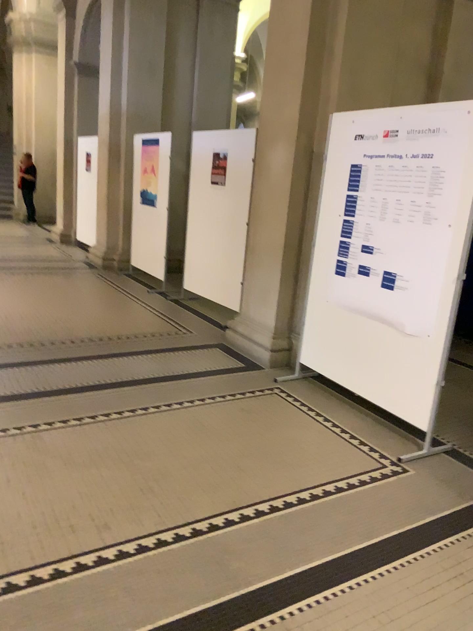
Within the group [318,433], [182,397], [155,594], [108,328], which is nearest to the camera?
[155,594]

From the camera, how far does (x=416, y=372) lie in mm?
3000

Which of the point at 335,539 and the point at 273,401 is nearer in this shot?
the point at 335,539

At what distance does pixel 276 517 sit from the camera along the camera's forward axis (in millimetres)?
2307

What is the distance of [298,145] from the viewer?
400 cm

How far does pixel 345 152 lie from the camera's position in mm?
3426

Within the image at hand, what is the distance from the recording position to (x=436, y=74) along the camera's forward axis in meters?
4.37

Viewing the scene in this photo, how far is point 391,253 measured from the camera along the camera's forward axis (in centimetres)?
312

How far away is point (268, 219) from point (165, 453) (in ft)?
7.09

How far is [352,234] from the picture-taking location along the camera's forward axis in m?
3.43

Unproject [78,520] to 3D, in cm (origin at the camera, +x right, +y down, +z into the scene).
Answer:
(-64, 86, 214)

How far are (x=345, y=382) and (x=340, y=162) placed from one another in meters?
1.47

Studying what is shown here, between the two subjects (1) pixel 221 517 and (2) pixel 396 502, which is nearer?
(1) pixel 221 517

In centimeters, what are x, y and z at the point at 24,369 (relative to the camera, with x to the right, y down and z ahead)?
(-145, 42, 358)

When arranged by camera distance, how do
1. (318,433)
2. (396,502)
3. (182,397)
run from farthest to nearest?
(182,397)
(318,433)
(396,502)

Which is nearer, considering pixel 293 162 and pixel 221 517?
pixel 221 517

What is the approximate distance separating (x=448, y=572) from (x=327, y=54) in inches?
132

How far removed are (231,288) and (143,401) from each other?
1.78m

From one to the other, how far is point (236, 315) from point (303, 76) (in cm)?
202

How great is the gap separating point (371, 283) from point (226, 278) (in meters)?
1.90

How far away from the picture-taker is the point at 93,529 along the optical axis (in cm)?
209

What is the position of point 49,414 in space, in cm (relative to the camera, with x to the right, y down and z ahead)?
(-107, 60, 300)

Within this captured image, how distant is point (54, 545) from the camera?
6.51 ft
